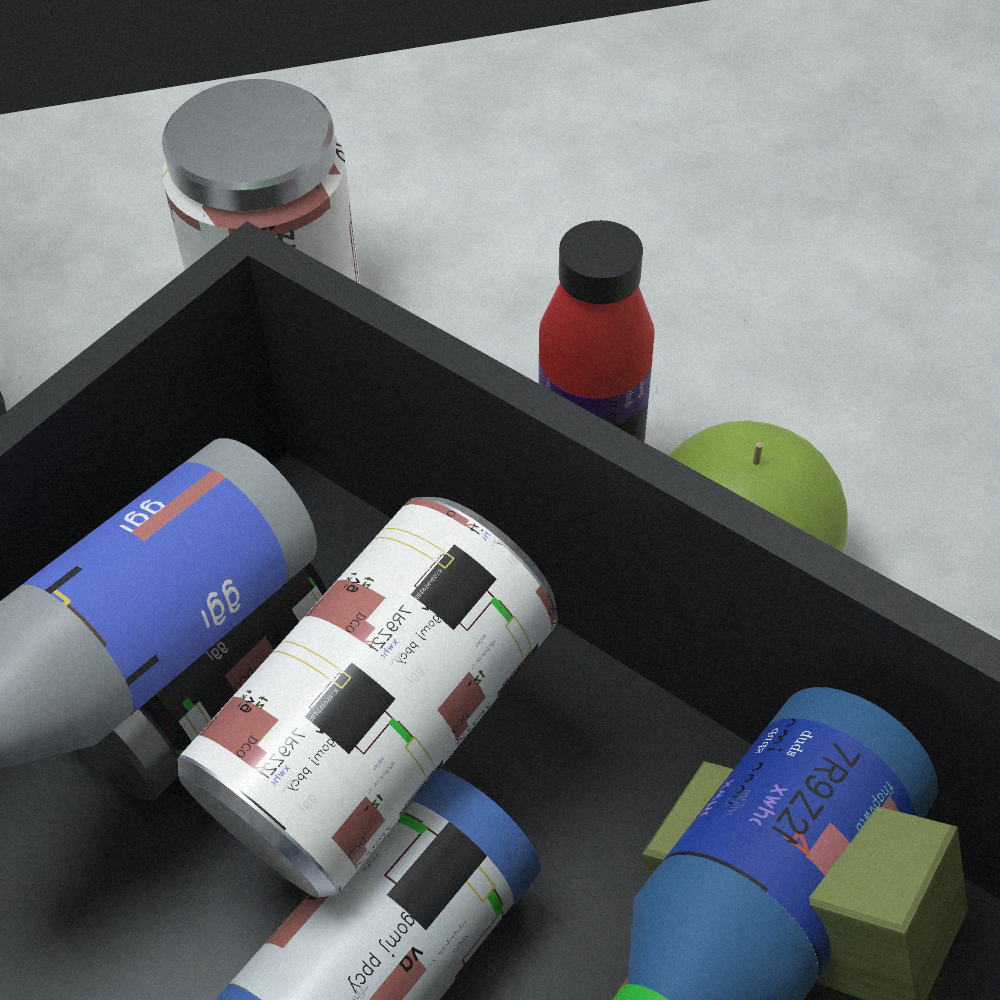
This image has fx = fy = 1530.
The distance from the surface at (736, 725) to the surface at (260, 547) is 7.7 inches.
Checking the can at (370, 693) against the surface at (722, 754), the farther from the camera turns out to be the surface at (722, 754).
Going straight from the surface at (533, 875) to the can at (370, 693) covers 3.8 inches.
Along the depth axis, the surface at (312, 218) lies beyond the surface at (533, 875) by 4.7 inches.
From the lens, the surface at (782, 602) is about 19.7 inches away.
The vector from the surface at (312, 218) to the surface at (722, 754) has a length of 10.8 inches.
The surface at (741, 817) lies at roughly 17.5 inches from the camera.
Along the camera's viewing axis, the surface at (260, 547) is 19.8 inches out.
